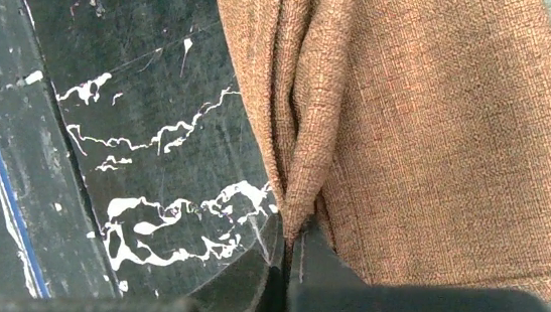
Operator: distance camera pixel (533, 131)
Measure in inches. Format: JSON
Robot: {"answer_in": 5.1}
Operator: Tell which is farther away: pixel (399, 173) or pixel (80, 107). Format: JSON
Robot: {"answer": "pixel (80, 107)"}
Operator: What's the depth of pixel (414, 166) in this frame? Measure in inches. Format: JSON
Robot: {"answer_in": 6.0}
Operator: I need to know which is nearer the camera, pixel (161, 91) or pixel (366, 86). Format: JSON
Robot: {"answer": "pixel (366, 86)"}
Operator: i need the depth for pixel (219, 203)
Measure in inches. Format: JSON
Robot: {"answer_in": 8.3}
